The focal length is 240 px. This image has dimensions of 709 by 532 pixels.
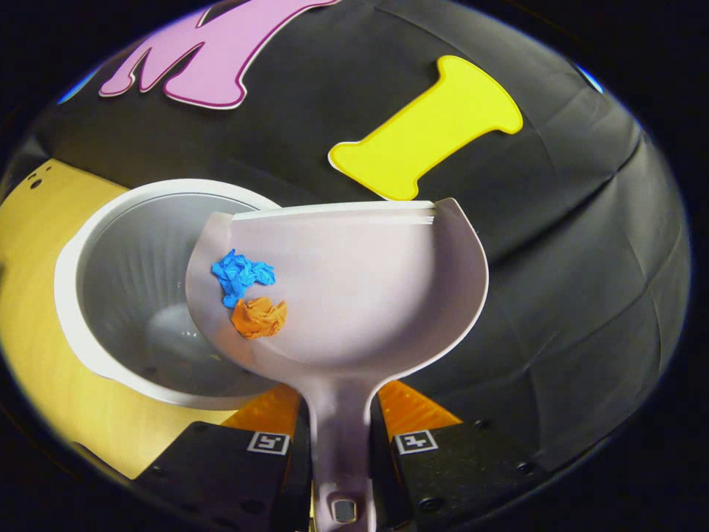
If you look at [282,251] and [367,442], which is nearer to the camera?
[367,442]

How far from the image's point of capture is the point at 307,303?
0.542 ft

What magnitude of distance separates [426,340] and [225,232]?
0.178 metres

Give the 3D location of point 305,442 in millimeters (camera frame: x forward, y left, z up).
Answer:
(65, 17, -77)

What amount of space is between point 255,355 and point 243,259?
0.083 m

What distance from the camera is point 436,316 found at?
6.05 inches

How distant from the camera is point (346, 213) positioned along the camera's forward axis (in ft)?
0.603

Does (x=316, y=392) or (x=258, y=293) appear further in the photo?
(x=258, y=293)

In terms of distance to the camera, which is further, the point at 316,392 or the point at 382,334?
the point at 382,334

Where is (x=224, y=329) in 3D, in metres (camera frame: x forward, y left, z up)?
(0.133, 0.085, -0.048)

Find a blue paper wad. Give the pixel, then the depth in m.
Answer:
(239, 275), 0.160 m

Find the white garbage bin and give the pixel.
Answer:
(134,295)

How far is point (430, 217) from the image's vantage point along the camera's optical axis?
0.187 m

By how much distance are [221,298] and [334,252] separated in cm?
9.4

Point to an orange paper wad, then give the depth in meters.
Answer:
[258, 317], 0.151 meters

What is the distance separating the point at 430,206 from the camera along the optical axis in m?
0.187

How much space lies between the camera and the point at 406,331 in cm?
15.5

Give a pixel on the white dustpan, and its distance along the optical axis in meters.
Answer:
(371,295), 0.169 meters

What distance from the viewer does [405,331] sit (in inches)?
6.11

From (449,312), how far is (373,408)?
8.8 cm

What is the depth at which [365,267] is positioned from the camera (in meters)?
0.176
